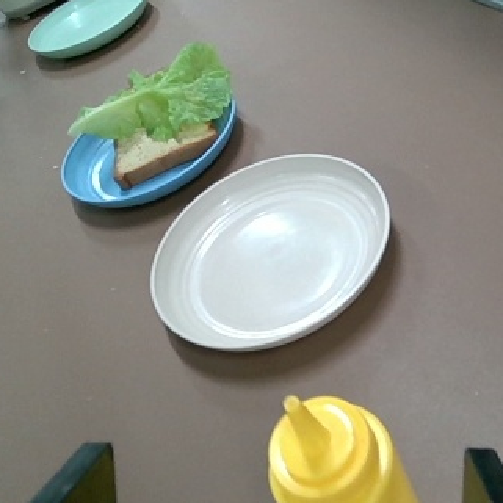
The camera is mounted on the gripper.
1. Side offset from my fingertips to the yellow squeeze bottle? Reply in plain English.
From here, 1.2 centimeters right.
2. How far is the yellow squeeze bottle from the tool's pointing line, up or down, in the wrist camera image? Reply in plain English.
Should be 2.3 centimeters down.
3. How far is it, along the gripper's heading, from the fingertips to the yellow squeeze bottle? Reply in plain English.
Around 3.8 centimeters forward.
